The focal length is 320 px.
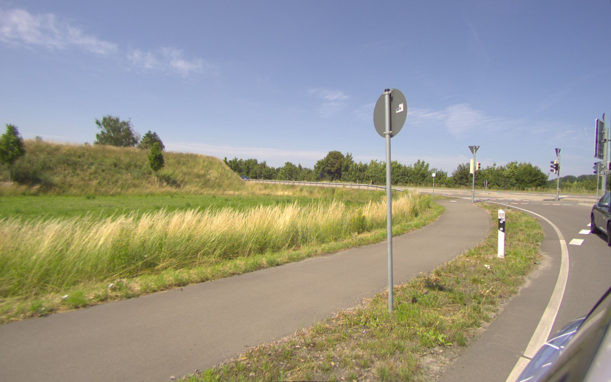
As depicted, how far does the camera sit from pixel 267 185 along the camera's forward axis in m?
67.2

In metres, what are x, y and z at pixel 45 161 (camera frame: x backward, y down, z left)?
(-36.19, -2.83, 29.35)

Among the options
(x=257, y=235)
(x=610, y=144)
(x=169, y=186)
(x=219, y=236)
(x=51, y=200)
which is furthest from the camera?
(x=169, y=186)

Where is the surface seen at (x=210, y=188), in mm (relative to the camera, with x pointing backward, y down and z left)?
(-52449, 160, 15157)

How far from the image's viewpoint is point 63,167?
37.3m

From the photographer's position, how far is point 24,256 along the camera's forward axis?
594 centimetres

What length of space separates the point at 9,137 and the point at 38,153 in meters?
6.23

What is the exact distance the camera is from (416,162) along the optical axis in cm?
7169

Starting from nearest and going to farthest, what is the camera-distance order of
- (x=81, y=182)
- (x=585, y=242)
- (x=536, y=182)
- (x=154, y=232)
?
(x=154, y=232) → (x=585, y=242) → (x=81, y=182) → (x=536, y=182)

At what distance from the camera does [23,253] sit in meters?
5.27

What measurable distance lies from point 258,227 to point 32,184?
35.8m

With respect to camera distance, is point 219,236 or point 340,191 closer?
point 219,236

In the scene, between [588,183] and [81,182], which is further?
[588,183]

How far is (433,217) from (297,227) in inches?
362

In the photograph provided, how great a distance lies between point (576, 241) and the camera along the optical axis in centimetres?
899

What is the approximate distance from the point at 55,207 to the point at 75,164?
67.1ft

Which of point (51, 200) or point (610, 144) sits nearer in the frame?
point (610, 144)

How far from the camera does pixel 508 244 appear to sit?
8.58 metres

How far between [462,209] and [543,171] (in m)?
39.3

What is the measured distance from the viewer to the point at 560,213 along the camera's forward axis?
17371 mm

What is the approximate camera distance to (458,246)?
8997 mm

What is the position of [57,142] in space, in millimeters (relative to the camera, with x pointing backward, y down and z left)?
(-40538, -5582, 31349)

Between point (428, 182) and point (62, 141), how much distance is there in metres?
62.8
